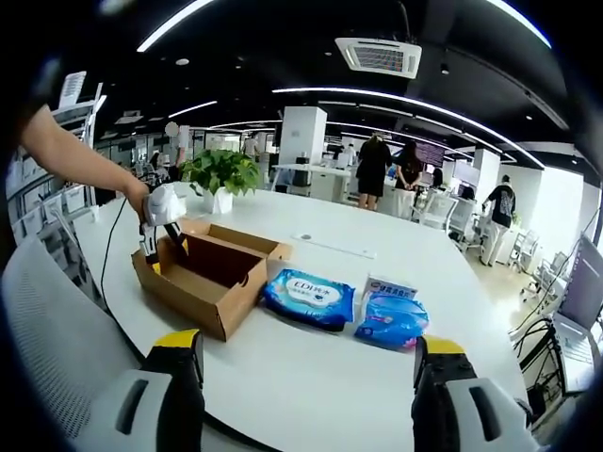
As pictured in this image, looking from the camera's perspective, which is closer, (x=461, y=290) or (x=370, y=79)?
(x=461, y=290)

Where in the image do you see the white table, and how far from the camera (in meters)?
[311, 377], 0.255 meters

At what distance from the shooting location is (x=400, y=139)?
5212 mm

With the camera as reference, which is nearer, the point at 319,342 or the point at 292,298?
the point at 319,342

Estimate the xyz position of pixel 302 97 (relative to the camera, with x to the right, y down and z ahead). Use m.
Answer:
(-0.161, -4.022, 4.433)

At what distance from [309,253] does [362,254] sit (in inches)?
6.89

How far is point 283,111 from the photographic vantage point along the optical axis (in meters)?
5.11

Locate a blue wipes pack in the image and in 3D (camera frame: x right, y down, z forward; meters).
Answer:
[310, 297], at (0.003, 0.105, 0.376)

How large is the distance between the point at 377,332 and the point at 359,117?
670.1 centimetres

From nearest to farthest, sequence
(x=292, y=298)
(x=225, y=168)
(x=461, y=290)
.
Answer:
(x=292, y=298) < (x=461, y=290) < (x=225, y=168)

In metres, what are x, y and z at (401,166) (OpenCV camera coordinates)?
(1.342, -1.108, 2.502)

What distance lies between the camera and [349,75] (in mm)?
2951

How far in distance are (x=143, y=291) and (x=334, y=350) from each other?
0.44m

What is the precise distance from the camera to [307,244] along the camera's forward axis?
66.8cm

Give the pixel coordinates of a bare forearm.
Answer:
(80, 161)

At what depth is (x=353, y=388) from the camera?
23.8 centimetres

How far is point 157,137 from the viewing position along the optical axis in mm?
4436

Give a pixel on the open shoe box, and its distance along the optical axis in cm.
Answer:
[209,278], 43.5 cm

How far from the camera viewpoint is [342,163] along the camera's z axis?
5400mm

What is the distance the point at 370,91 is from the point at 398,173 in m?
2.40

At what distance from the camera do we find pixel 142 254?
1.052ft
